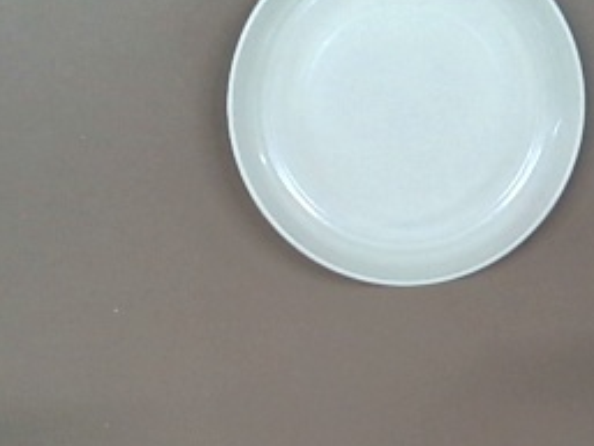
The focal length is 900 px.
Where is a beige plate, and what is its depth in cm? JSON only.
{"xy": [405, 102], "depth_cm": 51.1}
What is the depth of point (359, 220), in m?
0.53
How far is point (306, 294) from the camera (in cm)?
54.8
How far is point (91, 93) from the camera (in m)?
0.51
